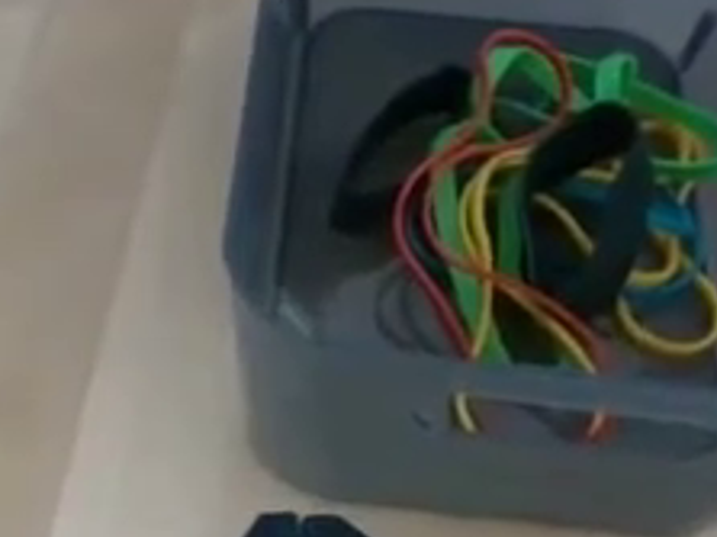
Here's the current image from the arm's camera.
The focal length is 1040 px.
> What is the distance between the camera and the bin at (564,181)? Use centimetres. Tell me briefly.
The estimated depth of the bin at (564,181) from the camera is 29 cm.
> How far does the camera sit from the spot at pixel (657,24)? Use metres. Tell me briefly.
From the lens, the spot at pixel (657,24) is about 0.36 m away.
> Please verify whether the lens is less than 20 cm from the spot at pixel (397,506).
no
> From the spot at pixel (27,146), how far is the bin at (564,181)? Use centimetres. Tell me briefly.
Straight-line distance, the spot at pixel (27,146) to the bin at (564,181): 16 cm.
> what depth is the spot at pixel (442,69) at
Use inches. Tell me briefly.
The spot at pixel (442,69) has a depth from the camera of 12 in.
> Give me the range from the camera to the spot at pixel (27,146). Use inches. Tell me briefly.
The spot at pixel (27,146) lies at roughly 12 in from the camera.
